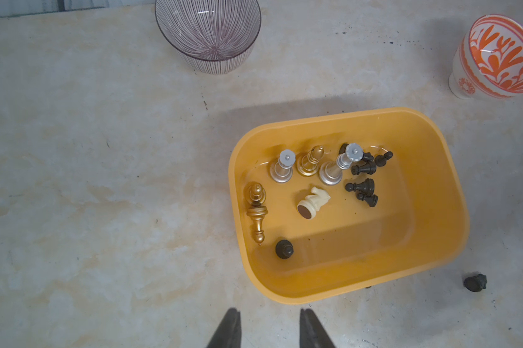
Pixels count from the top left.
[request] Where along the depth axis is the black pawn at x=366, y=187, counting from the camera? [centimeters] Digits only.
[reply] 26.2
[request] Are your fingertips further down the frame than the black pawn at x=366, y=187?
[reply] yes
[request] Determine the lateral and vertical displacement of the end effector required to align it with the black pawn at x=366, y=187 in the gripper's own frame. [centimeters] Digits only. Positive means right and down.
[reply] 13.0, 2.2
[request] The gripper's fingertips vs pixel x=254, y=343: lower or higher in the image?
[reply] higher
